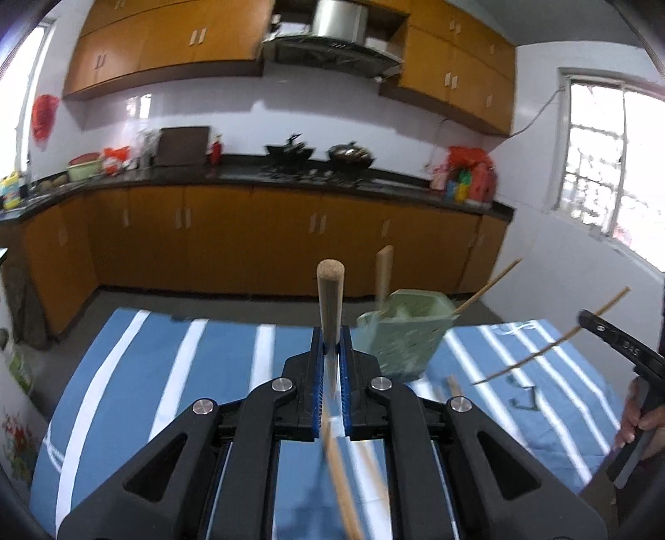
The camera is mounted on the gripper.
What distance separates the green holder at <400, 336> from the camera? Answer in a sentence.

The estimated depth of the green holder at <400, 336> from the camera is 323 millimetres.

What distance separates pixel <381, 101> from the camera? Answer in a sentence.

The estimated depth of pixel <381, 101> from the camera is 1647 millimetres.

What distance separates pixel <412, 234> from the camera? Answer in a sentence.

The estimated depth of pixel <412, 234> from the camera is 1573 millimetres.

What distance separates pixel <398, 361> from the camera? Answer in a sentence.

The estimated depth of pixel <398, 361> from the camera is 356 millimetres.

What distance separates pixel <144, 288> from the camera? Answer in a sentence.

The estimated depth of pixel <144, 288> from the camera is 1340 millimetres.

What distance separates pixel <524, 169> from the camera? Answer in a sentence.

The estimated depth of pixel <524, 169> from the camera is 1504 millimetres.

